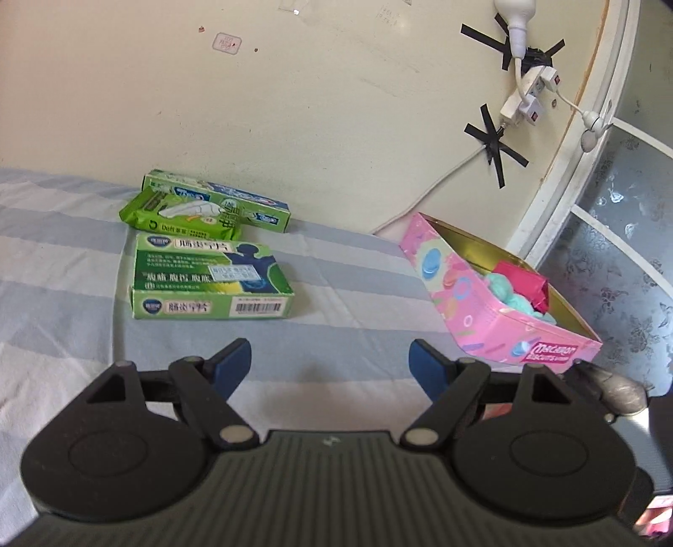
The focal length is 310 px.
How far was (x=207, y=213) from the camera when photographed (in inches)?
12.37

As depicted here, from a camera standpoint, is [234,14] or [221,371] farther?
[234,14]

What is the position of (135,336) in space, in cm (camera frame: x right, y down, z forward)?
(-12.7, 4.4, 17.6)

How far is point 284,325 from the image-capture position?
250mm

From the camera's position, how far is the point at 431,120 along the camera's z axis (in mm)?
455

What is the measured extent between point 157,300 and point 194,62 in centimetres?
30.1

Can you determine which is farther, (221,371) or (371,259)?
(371,259)

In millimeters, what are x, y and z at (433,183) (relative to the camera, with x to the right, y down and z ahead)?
(191, -157, 532)

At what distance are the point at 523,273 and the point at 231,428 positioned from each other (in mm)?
471

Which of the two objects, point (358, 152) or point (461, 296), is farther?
point (358, 152)

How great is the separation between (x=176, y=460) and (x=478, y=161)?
636 millimetres

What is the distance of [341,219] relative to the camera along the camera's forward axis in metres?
0.513

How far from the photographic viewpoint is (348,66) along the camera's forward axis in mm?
365

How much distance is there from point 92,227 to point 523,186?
80.6cm

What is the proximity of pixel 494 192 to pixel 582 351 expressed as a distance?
38.9 cm

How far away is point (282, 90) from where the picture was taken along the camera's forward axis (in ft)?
1.185

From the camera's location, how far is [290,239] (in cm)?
39.7

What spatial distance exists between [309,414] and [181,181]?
12.34 inches

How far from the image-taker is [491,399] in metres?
0.087

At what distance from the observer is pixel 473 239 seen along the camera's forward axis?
0.576 meters

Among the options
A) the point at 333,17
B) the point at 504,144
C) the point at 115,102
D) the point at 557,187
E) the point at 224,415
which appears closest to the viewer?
the point at 224,415

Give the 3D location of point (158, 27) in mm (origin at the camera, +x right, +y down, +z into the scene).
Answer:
(-205, -294, 250)

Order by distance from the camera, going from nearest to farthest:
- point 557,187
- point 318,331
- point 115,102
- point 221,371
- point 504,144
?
point 221,371 < point 318,331 < point 115,102 < point 504,144 < point 557,187
